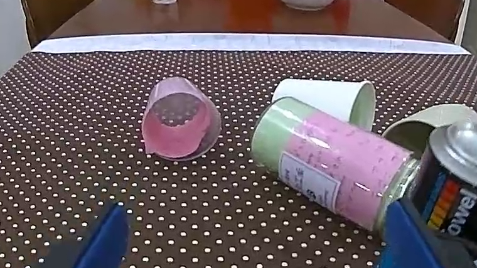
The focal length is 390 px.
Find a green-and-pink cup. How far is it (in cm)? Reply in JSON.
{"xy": [333, 164], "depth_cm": 26.8}
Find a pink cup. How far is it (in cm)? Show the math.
Pixel: (179, 117)
Endpoints: (145, 109), (219, 133)
Span in the image = √((219 − 145)² + (133 − 109)²) = 78 px
Physical span ≈ 7.1 cm
Depth = focal length × physical span ÷ span in the image = 390 × 7.1 ÷ 78 = 35.5 cm
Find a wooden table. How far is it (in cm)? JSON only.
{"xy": [239, 16], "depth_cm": 82.3}
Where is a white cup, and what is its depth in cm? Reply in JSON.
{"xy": [327, 98], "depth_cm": 34.9}
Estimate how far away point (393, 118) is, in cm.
44.2
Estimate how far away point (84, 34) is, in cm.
68.8
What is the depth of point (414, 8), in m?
1.168
